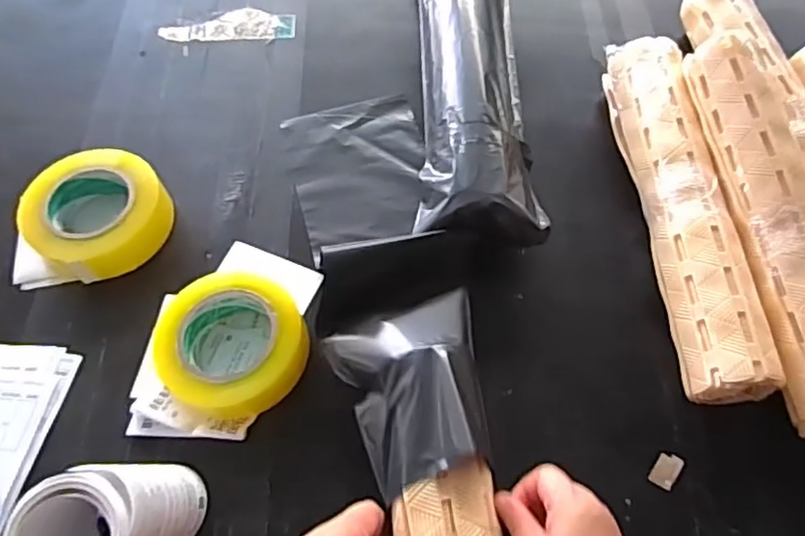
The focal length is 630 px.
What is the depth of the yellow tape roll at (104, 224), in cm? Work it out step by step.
Edge pixels: (15, 215), (174, 215)
True size ≈ 16.0 cm
Apparent size = 174 − 15 = 159 px
Distance = focal length × true size / apparent size = 630 × 16.0 / 159 = 63.4 cm
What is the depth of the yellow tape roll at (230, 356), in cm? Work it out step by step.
Edge pixels: (150, 346), (310, 346)
True size ≈ 14.3 cm
Apparent size = 310 − 150 = 160 px
Distance = focal length × true size / apparent size = 630 × 14.3 / 160 = 56.3 cm
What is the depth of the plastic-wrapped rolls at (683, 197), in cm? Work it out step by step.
Edge pixels: (639, 38), (741, 403)
True size ≈ 38.8 cm
Apparent size = √((741 − 639)² + (403 − 38)²) = 379 px
Distance = focal length × true size / apparent size = 630 × 38.8 / 379 = 64.5 cm
